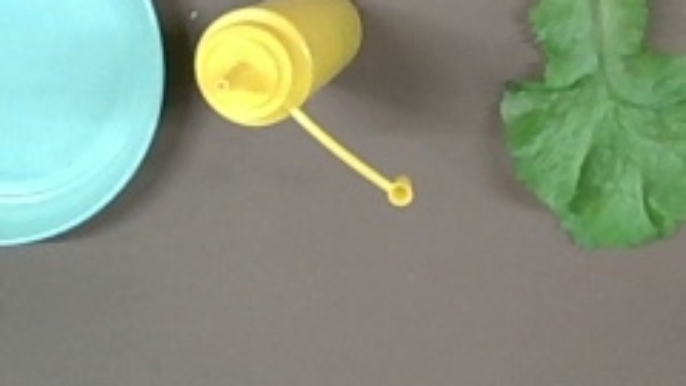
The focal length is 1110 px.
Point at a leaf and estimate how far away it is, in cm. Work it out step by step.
Pixel: (630, 135)
Opposite edges: (538, 1), (683, 220)
Span in the image = sqrt((683 - 538)**2 + (220 - 1)**2) = 263 px
Actual span ~ 13.8 cm
Distance from the camera = focal length * actual span / span in the image = 1110 * 13.8 / 263 = 58.2 cm
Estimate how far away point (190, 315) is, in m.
0.613
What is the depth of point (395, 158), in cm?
59.1
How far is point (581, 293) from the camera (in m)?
0.600
